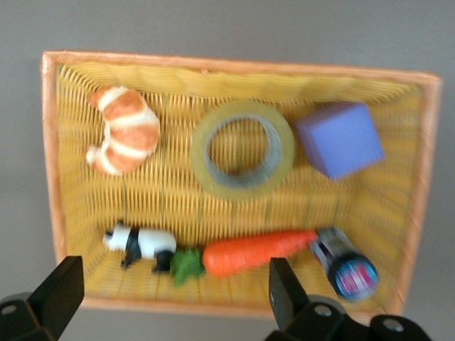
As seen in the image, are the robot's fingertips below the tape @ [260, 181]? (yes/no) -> yes
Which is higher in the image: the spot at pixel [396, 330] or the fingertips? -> the fingertips
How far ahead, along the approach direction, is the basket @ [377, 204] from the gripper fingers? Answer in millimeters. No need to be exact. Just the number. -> 210
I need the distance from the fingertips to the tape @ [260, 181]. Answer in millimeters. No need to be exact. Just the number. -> 208
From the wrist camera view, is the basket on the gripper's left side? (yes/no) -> no
